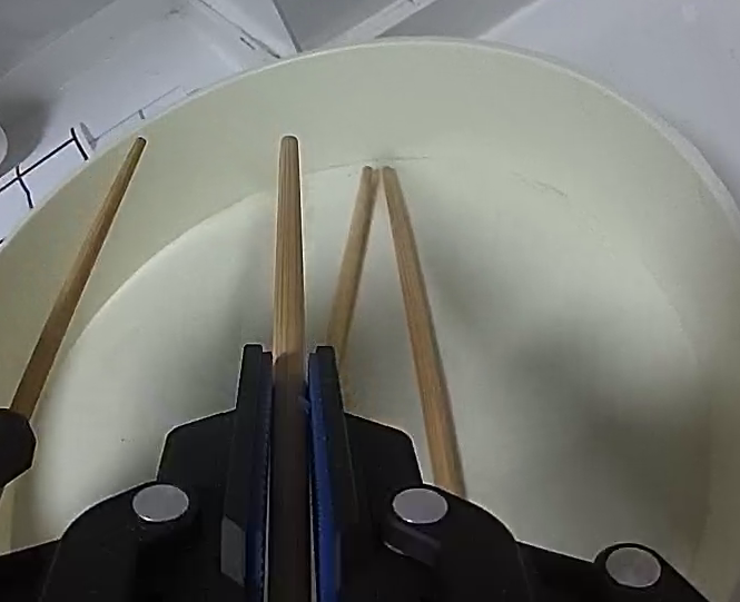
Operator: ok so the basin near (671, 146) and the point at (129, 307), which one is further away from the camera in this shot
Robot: The point at (129, 307) is the farther one.
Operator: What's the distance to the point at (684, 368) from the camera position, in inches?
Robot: Roughly 7.9 in.
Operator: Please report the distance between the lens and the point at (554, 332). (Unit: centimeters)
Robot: About 22.5 cm.
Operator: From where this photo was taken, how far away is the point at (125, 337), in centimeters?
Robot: I'd estimate 28.5 cm.
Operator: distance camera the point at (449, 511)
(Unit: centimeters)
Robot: Around 8.1 cm.
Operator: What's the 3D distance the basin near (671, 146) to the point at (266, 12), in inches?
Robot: Straight line: 9.4 in.
